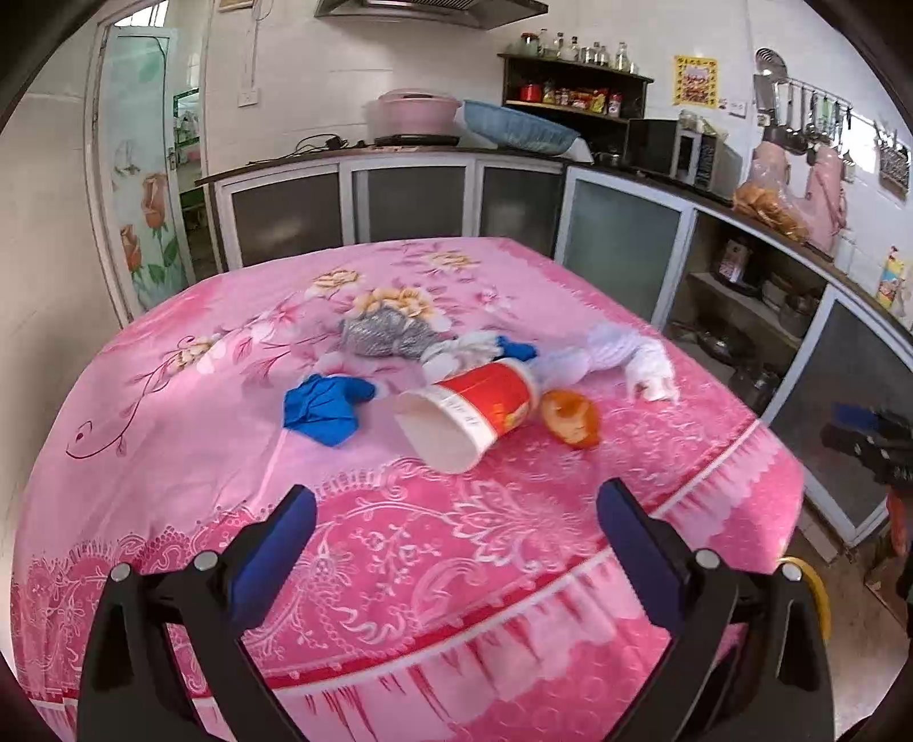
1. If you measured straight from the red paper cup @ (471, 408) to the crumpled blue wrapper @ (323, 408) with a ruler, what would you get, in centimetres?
10.9 cm.
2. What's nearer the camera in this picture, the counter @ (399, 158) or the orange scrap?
The orange scrap.
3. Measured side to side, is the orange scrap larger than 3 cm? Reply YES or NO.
YES.
